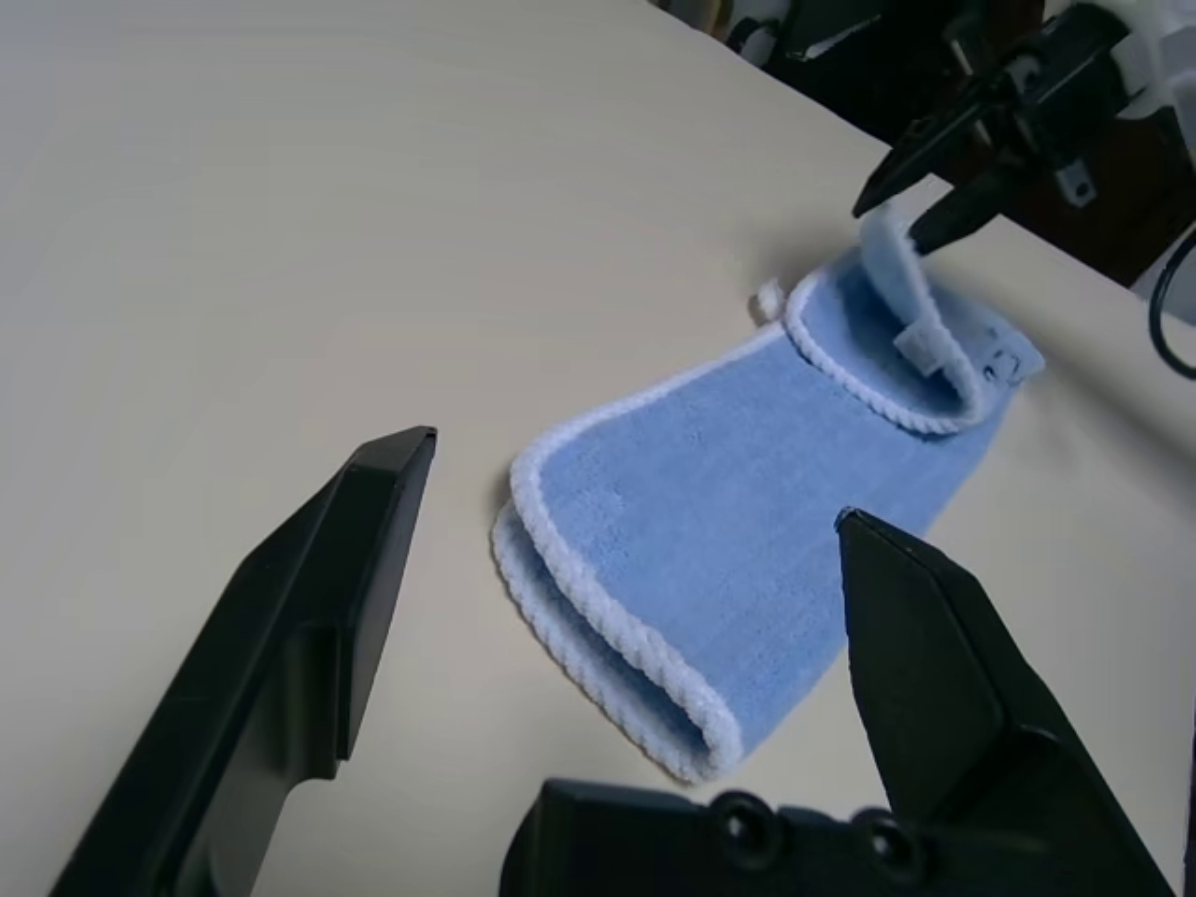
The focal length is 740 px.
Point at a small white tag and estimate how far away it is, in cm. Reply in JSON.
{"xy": [916, 341], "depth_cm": 36.4}
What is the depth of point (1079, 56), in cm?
32.4
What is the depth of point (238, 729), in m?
0.068
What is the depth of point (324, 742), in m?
0.088
